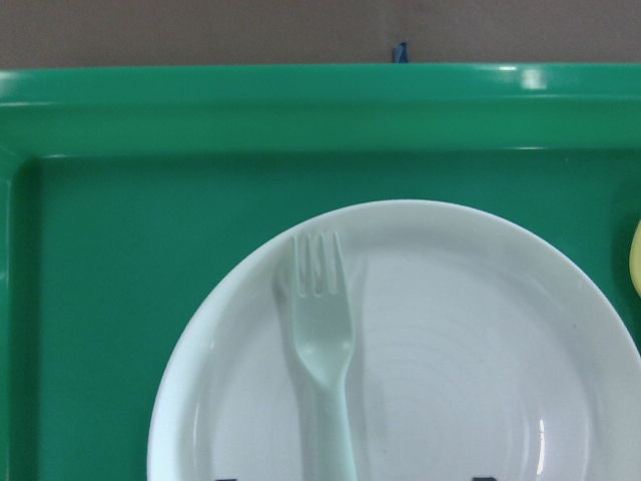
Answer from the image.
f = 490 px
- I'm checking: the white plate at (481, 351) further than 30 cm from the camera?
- No
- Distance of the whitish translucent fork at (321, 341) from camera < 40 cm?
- Yes
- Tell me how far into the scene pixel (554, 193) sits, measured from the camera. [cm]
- About 19 cm
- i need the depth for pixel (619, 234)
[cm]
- About 19 cm
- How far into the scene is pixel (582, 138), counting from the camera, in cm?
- About 19 cm
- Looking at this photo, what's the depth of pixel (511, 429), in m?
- About 0.18 m
